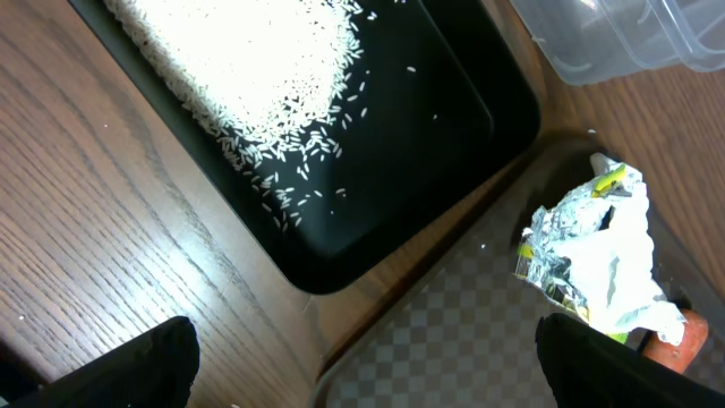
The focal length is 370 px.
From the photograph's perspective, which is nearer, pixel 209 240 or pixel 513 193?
pixel 209 240

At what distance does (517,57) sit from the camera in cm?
26.3

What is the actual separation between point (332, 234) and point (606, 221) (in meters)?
0.186

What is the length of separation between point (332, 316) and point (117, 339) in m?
0.138

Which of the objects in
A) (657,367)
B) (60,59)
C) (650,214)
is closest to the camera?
(657,367)

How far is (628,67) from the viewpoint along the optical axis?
0.217 m

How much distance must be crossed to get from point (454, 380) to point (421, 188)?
146 millimetres

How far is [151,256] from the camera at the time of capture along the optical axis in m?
0.231

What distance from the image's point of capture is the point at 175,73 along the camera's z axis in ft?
0.720

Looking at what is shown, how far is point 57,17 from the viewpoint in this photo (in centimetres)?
21.0

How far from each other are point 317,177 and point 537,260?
158 millimetres

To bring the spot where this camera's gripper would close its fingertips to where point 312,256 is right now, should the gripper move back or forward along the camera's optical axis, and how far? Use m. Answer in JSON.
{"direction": "forward", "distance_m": 0.151}

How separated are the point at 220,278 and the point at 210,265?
1.0 cm

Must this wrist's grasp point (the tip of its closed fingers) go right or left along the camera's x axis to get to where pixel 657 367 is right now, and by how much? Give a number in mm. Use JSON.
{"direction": "right", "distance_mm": 52}

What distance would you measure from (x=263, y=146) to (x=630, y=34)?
220 millimetres

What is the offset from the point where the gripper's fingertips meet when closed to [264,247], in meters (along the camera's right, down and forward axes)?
(-0.056, -0.010, 0.112)

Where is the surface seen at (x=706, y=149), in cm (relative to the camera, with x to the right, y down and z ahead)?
(28.1, -4.6, 30.0)

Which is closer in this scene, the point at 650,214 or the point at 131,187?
the point at 131,187

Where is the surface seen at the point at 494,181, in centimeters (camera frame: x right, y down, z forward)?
(9.4, -1.7, 26.8)

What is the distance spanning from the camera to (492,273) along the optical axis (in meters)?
0.270

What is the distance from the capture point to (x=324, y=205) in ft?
0.802

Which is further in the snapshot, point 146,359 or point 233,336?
point 233,336

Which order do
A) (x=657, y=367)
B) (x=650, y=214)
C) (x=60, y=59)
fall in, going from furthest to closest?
(x=650, y=214) → (x=60, y=59) → (x=657, y=367)

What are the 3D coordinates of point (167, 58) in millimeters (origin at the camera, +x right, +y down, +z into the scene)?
(-118, -87, 218)

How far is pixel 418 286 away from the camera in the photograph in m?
0.261

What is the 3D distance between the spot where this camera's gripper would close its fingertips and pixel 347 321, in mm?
170

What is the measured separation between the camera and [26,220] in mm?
217
